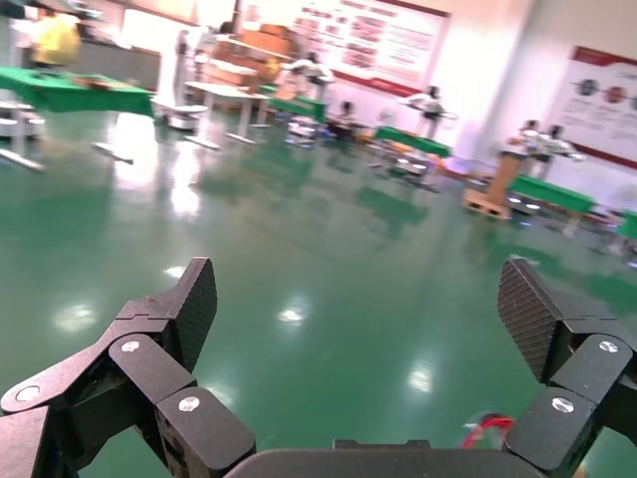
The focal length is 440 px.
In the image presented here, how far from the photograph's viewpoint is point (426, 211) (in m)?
4.950

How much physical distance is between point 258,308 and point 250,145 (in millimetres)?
3502

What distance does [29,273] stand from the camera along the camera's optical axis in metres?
2.107

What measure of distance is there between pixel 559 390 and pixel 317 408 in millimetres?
1857

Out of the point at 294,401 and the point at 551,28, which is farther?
the point at 551,28

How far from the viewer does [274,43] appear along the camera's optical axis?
7346 mm

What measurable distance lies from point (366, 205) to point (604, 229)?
3.668m

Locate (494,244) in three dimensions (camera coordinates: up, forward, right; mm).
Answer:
(-58, 4489, 1838)

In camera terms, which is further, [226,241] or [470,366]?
[226,241]

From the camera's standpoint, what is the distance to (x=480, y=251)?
416.3 cm

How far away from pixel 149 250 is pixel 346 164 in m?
3.851

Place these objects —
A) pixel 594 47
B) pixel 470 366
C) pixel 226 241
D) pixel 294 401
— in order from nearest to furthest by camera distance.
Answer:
pixel 294 401, pixel 470 366, pixel 226 241, pixel 594 47

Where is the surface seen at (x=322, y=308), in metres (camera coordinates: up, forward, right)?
(-0.404, 2.535, 0.028)

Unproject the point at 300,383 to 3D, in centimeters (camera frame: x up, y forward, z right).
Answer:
(-64.5, 192.6, -8.1)

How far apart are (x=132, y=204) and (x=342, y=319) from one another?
1739 mm

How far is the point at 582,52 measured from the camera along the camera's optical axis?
605.0 cm

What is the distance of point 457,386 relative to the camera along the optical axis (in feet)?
7.192

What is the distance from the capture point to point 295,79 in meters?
7.480

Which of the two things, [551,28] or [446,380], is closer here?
[446,380]

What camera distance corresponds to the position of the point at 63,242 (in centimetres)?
242.7

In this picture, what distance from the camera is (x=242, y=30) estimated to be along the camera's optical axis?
725.0cm

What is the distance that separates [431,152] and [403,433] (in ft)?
17.317

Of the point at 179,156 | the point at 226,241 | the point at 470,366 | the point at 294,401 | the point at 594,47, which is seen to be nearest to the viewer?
the point at 294,401
